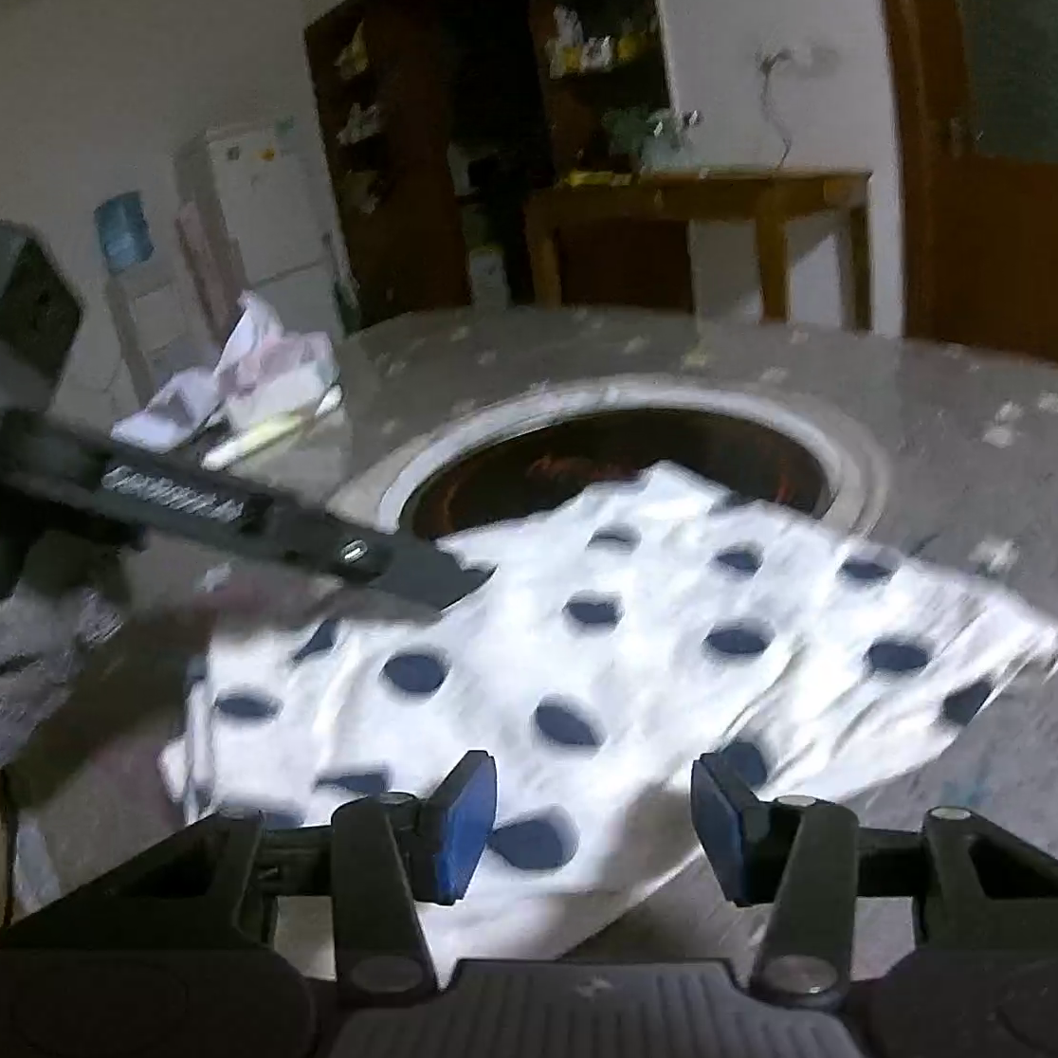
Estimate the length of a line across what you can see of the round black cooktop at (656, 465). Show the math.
Real span ≈ 23.1 cm
Opposite edges: (428, 480), (812, 455)
Span in the image = sqrt((812 - 428)^2 + (480 - 455)^2) = 385 px
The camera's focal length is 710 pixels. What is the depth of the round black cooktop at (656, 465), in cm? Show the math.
Distance from the camera = focal length * real span / span in the image = 710 * 23.1 / 385 = 42.6 cm
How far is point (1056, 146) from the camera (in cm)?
148.2
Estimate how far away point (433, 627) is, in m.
0.228
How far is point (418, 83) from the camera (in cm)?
283.2
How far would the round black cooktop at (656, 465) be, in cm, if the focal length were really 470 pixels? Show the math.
Distance from the camera = focal length * real span / span in the image = 470 * 23.1 / 385 = 28.2 cm
